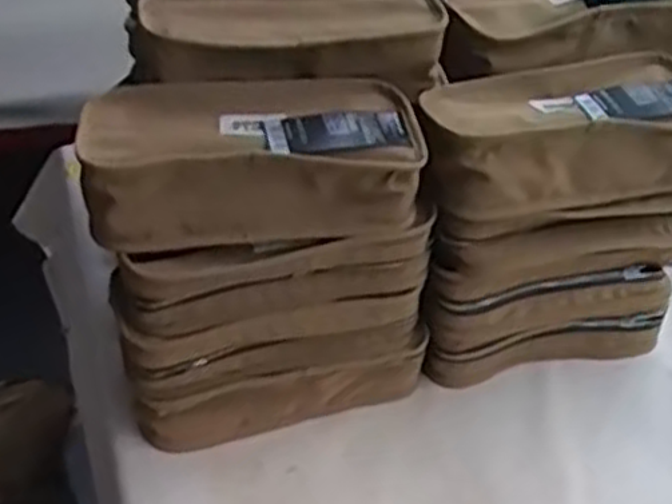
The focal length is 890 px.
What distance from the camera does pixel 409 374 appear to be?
599 mm

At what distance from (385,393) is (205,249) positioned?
170 millimetres

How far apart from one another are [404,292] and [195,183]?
5.97 inches

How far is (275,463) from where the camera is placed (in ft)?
1.853

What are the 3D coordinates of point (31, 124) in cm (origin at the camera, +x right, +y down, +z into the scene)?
(-52.4, -21.9, 157.7)

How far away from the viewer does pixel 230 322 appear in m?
0.533

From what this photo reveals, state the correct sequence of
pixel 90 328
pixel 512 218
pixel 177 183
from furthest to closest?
pixel 90 328, pixel 512 218, pixel 177 183

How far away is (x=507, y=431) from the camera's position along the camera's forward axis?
573mm

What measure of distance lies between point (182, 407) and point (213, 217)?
0.130 m

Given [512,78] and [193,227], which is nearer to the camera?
[193,227]

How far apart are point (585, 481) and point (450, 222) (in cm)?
18.1

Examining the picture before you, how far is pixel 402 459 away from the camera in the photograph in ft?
1.852

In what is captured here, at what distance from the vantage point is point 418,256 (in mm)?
542

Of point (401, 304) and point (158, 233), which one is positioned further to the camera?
point (401, 304)

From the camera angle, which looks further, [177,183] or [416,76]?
[416,76]

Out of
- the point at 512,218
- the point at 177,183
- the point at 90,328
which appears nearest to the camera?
the point at 177,183

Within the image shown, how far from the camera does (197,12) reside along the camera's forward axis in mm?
564

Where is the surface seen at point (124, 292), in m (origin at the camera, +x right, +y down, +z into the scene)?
(-0.120, 0.023, 0.519)

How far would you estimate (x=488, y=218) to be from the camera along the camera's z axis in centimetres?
52.6

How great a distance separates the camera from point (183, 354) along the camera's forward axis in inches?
21.09

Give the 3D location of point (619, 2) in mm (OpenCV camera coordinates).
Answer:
(193, -171, 599)

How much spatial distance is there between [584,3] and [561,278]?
0.650 ft

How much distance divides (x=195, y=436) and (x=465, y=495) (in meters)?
0.174
